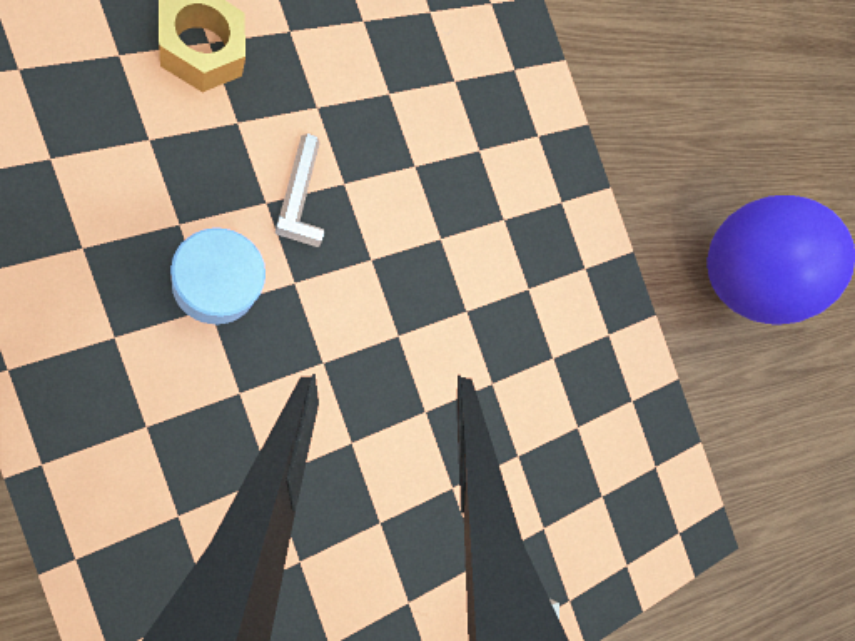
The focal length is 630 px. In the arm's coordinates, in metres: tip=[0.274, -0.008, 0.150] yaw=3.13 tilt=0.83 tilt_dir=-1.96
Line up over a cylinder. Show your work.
Cylinder: at (217, 276)
Spot straight below the gripper: (291, 397)
Error right in the image: about -0.032 m
Error up in the image: about 0.043 m
Image right, in the arm's axes = (cos(yaw), sin(yaw)) = (cos(3.13), sin(3.13)) = (-1.000, 0.012)
Image up, in the arm's axes = (-sin(yaw), cos(yaw)) = (-0.012, -1.000)
Move = error right * image right + error up * image up = -0.032 * (-1.000, 0.012) + 0.043 * (-0.012, -1.000) = (0.031, -0.043) m
Goal = tip + move = (0.274, -0.008) + (0.031, -0.043) = (0.305, -0.051) m
Length of the move = sqrt(0.031^2 + (-0.043)^2) = 0.053 m
Lined up to begin with (within 0.02 m)? 0.053 >= 0.02, so no
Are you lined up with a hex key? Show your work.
Hex key: at (298, 196)
Spot straight below the gripper: (291, 397)
Error right in the image: about -0.002 m
Error up in the image: about 0.083 m
Image right, in the arm's axes = (cos(yaw), sin(yaw)) = (cos(3.13), sin(3.13)) = (-1.000, 0.012)
Image up, in the arm's axes = (-sin(yaw), cos(yaw)) = (-0.012, -1.000)
Move = error right * image right + error up * image up = -0.002 * (-1.000, 0.012) + 0.083 * (-0.012, -1.000) = (0.001, -0.083) m
Goal = tip + move = (0.274, -0.008) + (0.001, -0.083) = (0.275, -0.091) m
Length of the move = sqrt(0.001^2 + (-0.083)^2) = 0.083 m
Lined up (within 0.02 m)? 0.083 >= 0.02, so no
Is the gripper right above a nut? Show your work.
Nut: at (196, 64)
Spot straight below the gripper: (291, 397)
Error right in the image: about -0.044 m
Error up in the image: about 0.127 m
Image right, in the arm's axes = (cos(yaw), sin(yaw)) = (cos(3.13), sin(3.13)) = (-1.000, 0.012)
Image up, in the arm's axes = (-sin(yaw), cos(yaw)) = (-0.012, -1.000)
Move = error right * image right + error up * image up = -0.044 * (-1.000, 0.012) + 0.127 * (-0.012, -1.000) = (0.042, -0.128) m
Goal = tip + move = (0.274, -0.008) + (0.042, -0.128) = (0.316, -0.136) m
Length of the move = sqrt(0.042^2 + (-0.128)^2) = 0.135 m
Lined up (within 0.02 m)? 0.135 >= 0.02, so no
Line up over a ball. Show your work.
Ball: at (780, 259)
Spot straight below the gripper: (291, 397)
Error right in the image: about 0.218 m
Error up in the image: about 0.067 m
Image right, in the arm's axes = (cos(yaw), sin(yaw)) = (cos(3.13), sin(3.13)) = (-1.000, 0.012)
Image up, in the arm's axes = (-sin(yaw), cos(yaw)) = (-0.012, -1.000)
Move = error right * image right + error up * image up = 0.218 * (-1.000, 0.012) + 0.067 * (-0.012, -1.000) = (-0.219, -0.064) m
Goal = tip + move = (0.274, -0.008) + (-0.219, -0.064) = (0.055, -0.072) m
Length of the move = sqrt((-0.219)^2 + (-0.064)^2) = 0.228 m
Lined up to begin with (within 0.02 m)? 0.228 >= 0.02, so no
